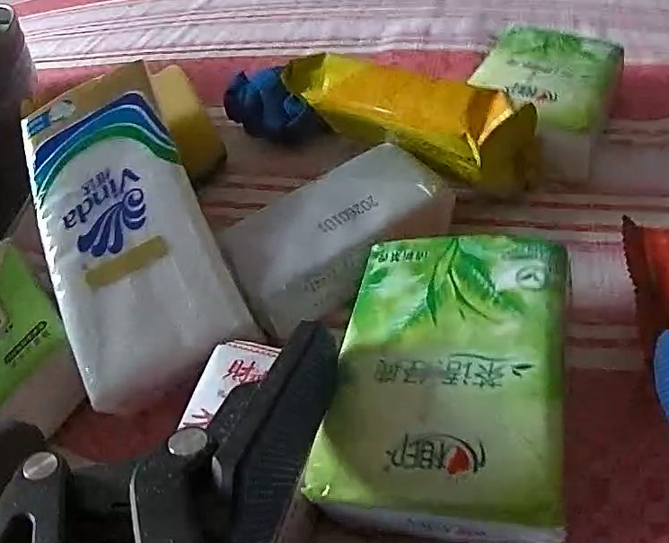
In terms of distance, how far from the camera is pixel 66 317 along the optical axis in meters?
0.141

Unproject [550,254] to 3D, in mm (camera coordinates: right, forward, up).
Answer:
(48, 117, 3)

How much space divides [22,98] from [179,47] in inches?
4.38

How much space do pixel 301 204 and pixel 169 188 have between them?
4.0 cm

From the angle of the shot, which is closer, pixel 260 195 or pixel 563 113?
pixel 563 113

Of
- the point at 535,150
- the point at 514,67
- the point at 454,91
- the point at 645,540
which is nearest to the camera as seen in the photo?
the point at 645,540

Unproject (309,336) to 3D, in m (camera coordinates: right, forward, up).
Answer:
(-0.005, 0.108, -0.013)

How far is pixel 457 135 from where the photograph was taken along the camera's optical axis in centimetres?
14.3

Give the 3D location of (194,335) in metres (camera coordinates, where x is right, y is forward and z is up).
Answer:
(-0.036, 0.138, -0.017)

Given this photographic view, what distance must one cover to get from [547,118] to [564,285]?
0.079 meters

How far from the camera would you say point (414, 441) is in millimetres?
101

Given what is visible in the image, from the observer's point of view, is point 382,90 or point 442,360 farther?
point 382,90

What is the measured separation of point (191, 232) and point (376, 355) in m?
0.064

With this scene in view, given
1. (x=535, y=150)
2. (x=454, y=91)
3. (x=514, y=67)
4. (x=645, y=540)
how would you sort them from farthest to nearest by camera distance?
(x=514, y=67) > (x=535, y=150) > (x=454, y=91) > (x=645, y=540)

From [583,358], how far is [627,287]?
2.9 cm

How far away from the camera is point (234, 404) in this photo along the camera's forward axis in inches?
3.64

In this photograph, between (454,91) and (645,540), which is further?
(454,91)

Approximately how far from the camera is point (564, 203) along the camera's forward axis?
0.563 ft

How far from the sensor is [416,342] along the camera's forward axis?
113 mm

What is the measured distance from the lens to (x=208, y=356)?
139 mm

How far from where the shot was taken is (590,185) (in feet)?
0.573

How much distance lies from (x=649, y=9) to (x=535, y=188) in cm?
19.0

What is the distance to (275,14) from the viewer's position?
319 mm
